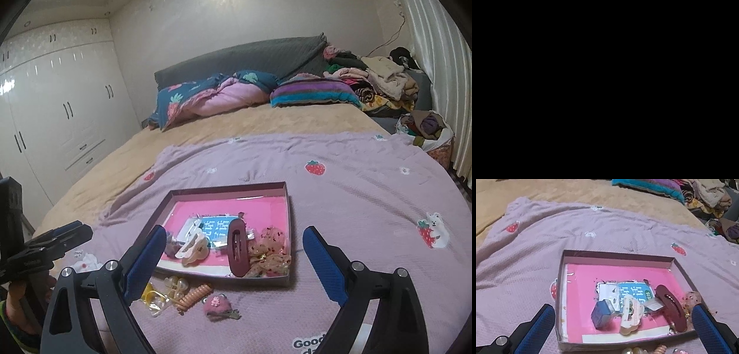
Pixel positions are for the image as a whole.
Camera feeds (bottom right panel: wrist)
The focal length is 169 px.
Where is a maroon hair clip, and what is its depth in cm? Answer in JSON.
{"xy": [670, 307], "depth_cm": 31.2}
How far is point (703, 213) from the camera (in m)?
1.700
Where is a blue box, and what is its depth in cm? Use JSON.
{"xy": [602, 314], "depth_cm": 25.5}
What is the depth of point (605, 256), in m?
0.409
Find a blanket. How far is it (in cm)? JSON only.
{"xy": [513, 277], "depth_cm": 30.6}
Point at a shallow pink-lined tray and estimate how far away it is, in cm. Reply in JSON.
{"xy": [579, 293], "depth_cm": 32.6}
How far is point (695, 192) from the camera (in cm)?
163.5
